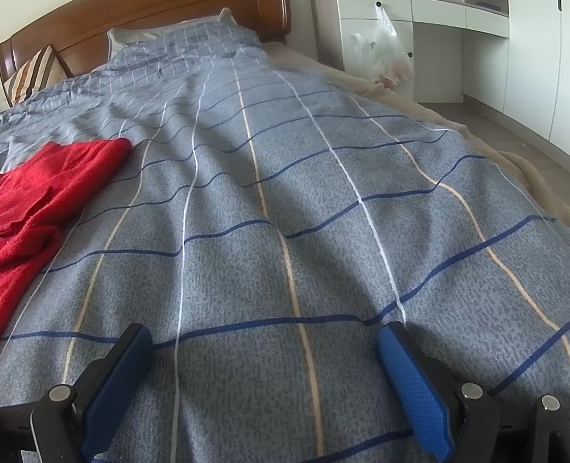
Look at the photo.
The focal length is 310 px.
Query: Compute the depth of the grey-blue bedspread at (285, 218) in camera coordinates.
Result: Approximately 14.8cm.
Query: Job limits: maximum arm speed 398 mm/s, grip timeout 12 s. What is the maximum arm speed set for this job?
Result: 398 mm/s
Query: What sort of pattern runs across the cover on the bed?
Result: It has a large grid of thin white, tan and dark blue lines.
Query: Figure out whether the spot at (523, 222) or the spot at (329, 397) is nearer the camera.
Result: The spot at (329, 397).
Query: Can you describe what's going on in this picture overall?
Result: A gripper with two blue-padded fingers is positioned over a rumpled bed in a bedroom. A red piece of fabric lies on the left side of the bed, and a wooden headboard stands at the far end. White furniture and a hanging plastic bag are visible in the background on the right.
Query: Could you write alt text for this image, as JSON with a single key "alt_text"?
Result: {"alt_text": "Two blue-padded gripper fingers over a wrinkled checked bed cover, with red fabric at the left and white furniture behind."}
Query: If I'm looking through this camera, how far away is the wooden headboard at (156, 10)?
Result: Approximately 119.6cm.
